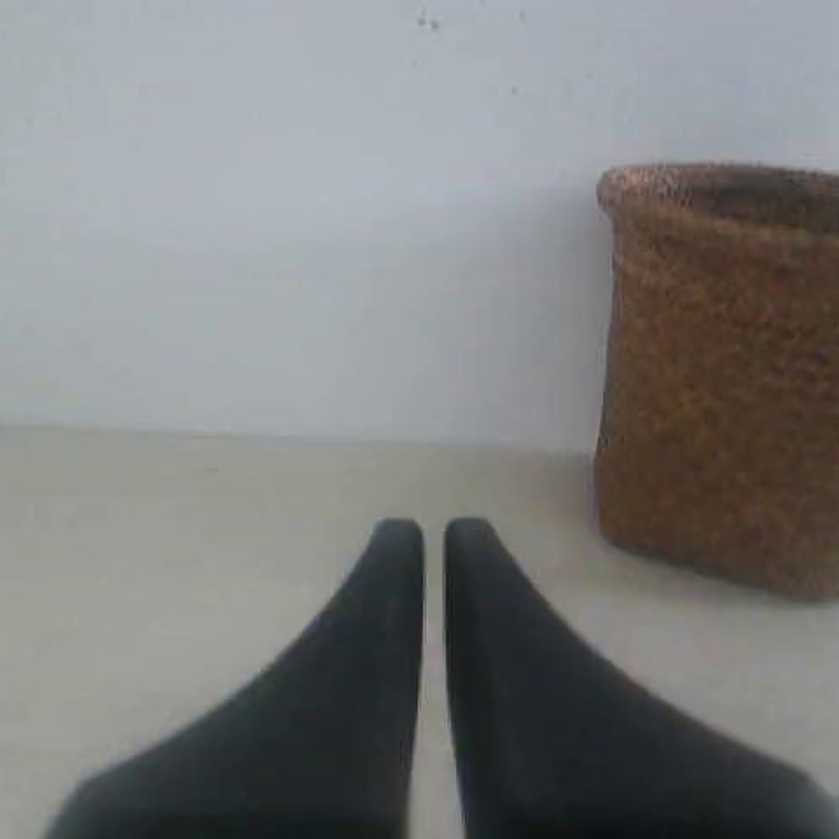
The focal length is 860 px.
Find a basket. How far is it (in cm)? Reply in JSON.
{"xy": [801, 313], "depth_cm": 44.2}
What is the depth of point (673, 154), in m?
0.622
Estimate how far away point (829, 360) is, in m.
0.451
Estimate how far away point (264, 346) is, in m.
0.671
